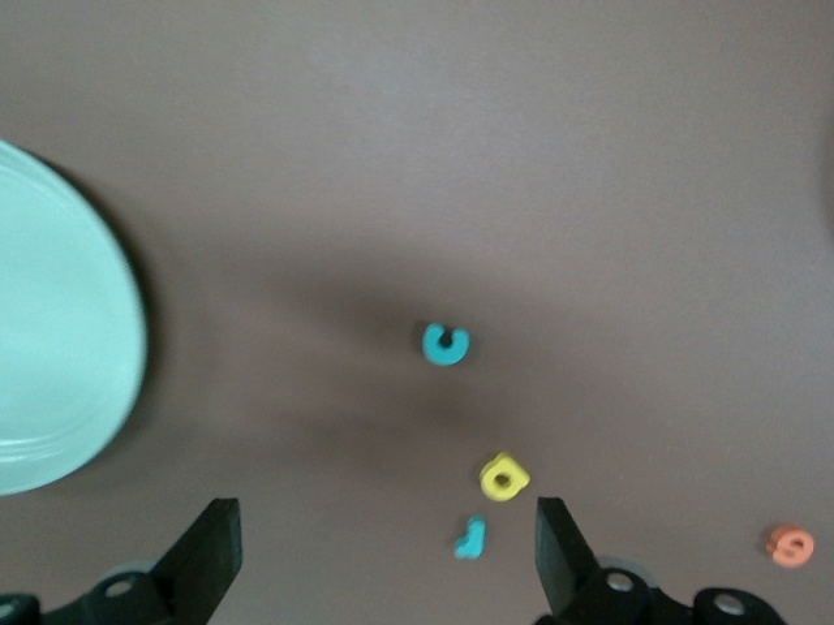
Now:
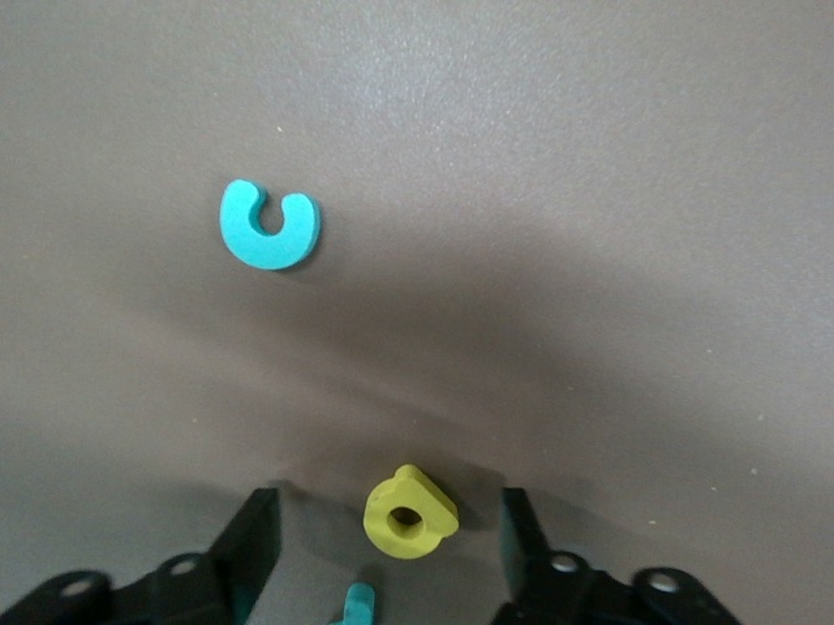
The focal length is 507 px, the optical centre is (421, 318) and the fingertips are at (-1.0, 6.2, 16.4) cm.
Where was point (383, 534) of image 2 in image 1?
[490, 489]
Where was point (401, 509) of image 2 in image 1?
[500, 475]
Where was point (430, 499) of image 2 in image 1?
[515, 468]
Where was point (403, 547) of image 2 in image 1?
[500, 494]
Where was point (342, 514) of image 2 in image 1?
[468, 478]
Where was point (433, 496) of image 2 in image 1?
[517, 467]
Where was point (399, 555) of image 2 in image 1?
[498, 499]
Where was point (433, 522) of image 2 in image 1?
[516, 481]
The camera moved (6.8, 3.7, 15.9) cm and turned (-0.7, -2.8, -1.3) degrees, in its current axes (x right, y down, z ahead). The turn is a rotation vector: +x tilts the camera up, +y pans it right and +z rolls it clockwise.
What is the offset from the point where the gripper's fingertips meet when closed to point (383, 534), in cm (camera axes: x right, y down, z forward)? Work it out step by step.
In image 1: (490, 489)
Lens distortion: small
With the camera's turn undone = (490, 489) rotated by (0.7, 2.8, 1.3) degrees = (511, 485)
Shift in x = 511 − 383 = 128 px
Pixels from centre = 511 − 421 = 90 px
Depth = (focal length × move right − pixels from centre × move ahead) / shift = (507 × 6.8 − 90 × 15.9) / 128 = (3447.6 − 1431) / 128 = 2016.6 / 128 = 15.8 cm
Right of the camera = (x − centre x) × depth / focal length = (383 − 421) × 15.8 / 507 = -1.2 cm
Down from the camera = (y − centre y) × depth / focal length = (534 − 318) × 15.8 / 507 = 6.7 cm
Offset = (right, down, depth) − fingertips = (-1.2, 6.7, 15.8) − (-1.0, 6.2, 16.4) = (-0.2, 0.5, -0.6) cm
Would the fingertips close on that exact spot? yes
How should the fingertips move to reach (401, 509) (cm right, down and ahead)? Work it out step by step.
In image 1: (500, 475)
Lens distortion: small
With the camera's turn undone = (500, 475) rotated by (0.7, 2.8, 1.3) degrees = (522, 472)
Shift in x = 522 − 401 = 121 px
Pixels from centre = 522 − 421 = 101 px
Depth = (focal length × move right − pixels from centre × move ahead) / shift = (507 × 6.8 − 101 × 15.9) / 121 = (3447.6 − 1605.9) / 121 = 1841.7 / 121 = 15.2 cm
Right of the camera = (x − centre x) × depth / focal length = (401 − 421) × 15.2 / 507 = -0.6 cm
Down from the camera = (y − centre y) × depth / focal length = (509 − 318) × 15.2 / 507 = 5.7 cm
Offset = (right, down, depth) − fingertips = (-0.6, 5.7, 15.2) − (-1.0, 6.2, 16.4) = (0.4, -0.5, -1.2) cm
Would the fingertips close on that exact spot? yes
